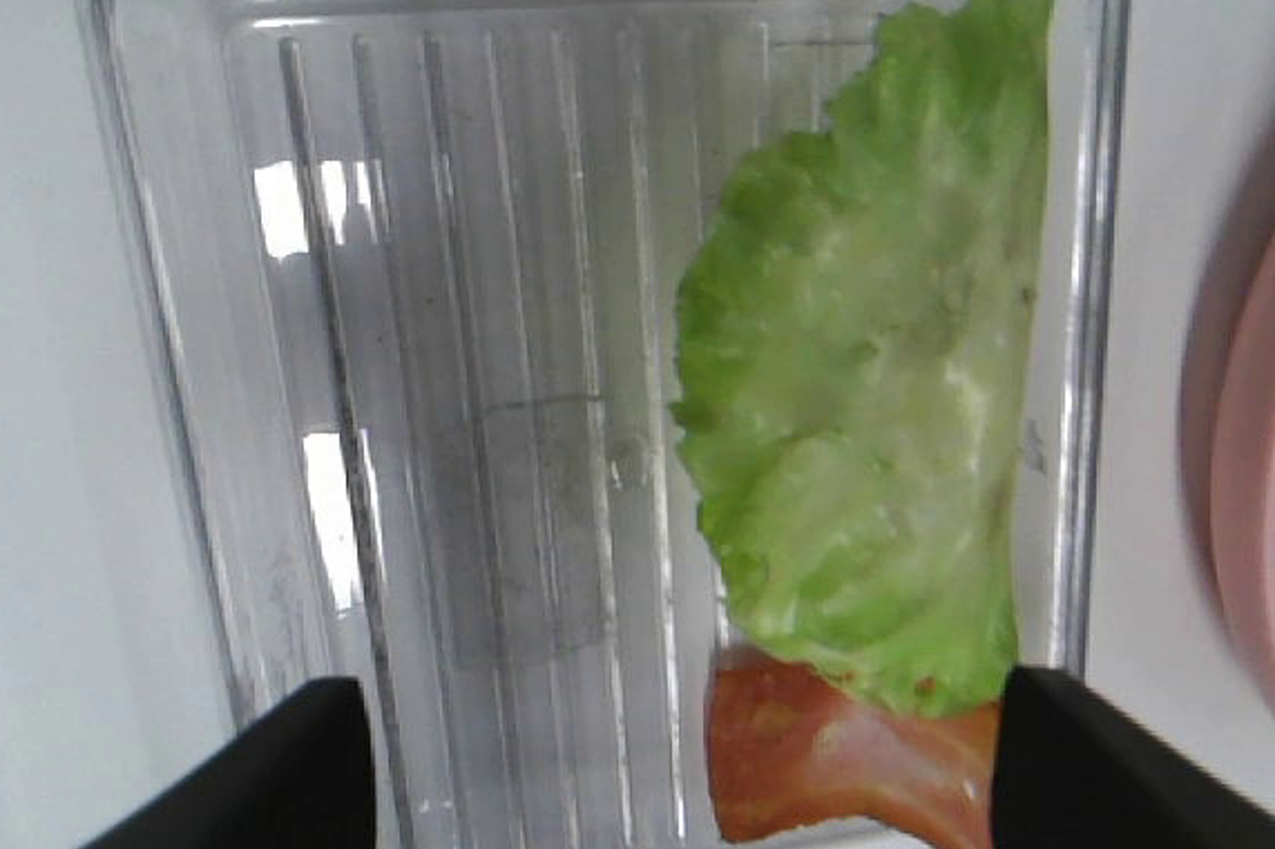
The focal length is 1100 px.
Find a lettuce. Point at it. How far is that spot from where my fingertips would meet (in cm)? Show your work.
Where the fingertips would meet: pixel (680, 750), depth ≈ 12.1 cm
Lettuce: pixel (856, 296), depth ≈ 15.4 cm
Forward = object depth − fingertip depth = 15.4 − 12.1 = 3.3 cm
Right of the fingertips ≈ 2.4 cm
Down from the fingertips ≈ -5.5 cm
Straight-line distance = √(forward² + right² + down²) = √(3.3² + 2.4² + (-5.5)²) = 6.8 cm
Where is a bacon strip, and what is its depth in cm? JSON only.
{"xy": [802, 754], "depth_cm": 22.5}
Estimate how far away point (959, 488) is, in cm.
16.9
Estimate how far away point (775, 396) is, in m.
0.156
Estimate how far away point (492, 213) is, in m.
0.191
